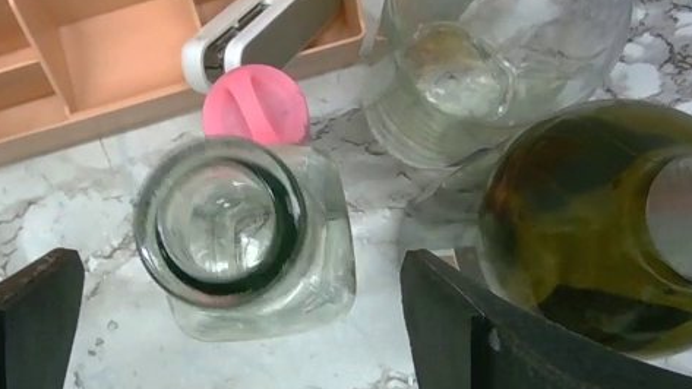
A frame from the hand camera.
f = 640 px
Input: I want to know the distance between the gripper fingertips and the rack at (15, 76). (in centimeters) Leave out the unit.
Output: 23.2
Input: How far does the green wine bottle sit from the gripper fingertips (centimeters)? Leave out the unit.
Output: 8.8
